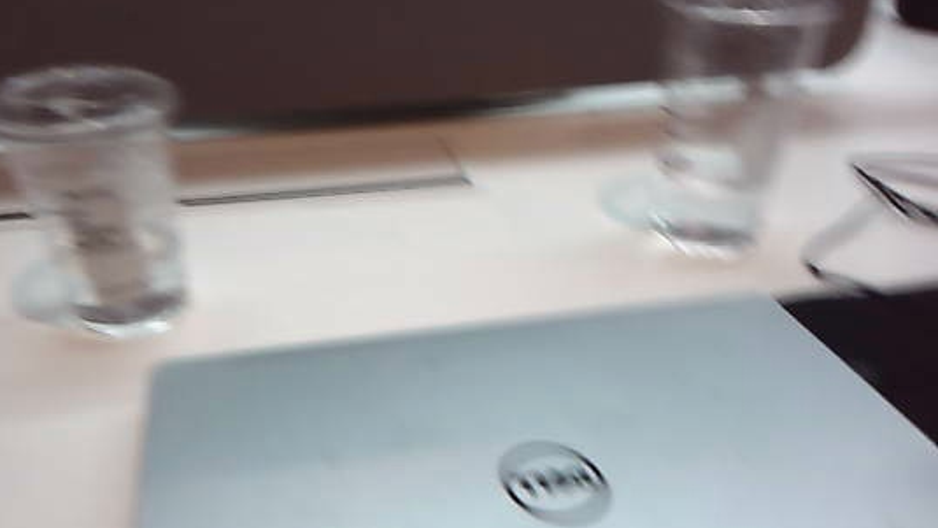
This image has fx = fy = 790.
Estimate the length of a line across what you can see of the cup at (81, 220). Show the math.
Actual size ≈ 13.9 cm
Endpoints: (74, 68), (86, 327)
Apparent size = √((86 - 74)² + (327 - 68)²) = 259 px
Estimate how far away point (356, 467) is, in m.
0.326
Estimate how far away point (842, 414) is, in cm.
34.8
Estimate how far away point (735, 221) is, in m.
0.499
